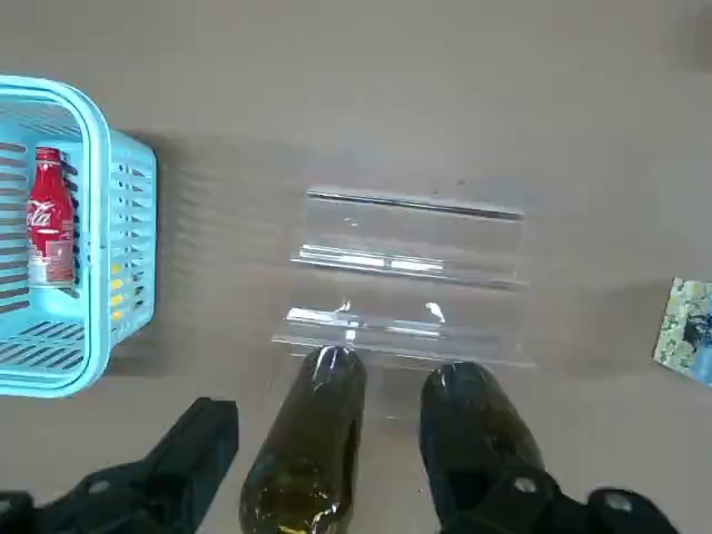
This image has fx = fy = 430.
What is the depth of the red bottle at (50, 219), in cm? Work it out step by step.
Real span ≈ 18.3 cm
Endpoints: (50, 148), (50, 286)
Span in pixels = 286 − 148 = 138 px
Depth = focal length × real span ÷ span in pixels = 430 × 18.3 ÷ 138 = 57.0 cm
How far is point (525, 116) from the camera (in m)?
0.565
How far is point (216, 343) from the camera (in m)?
0.624
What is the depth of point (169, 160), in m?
0.590
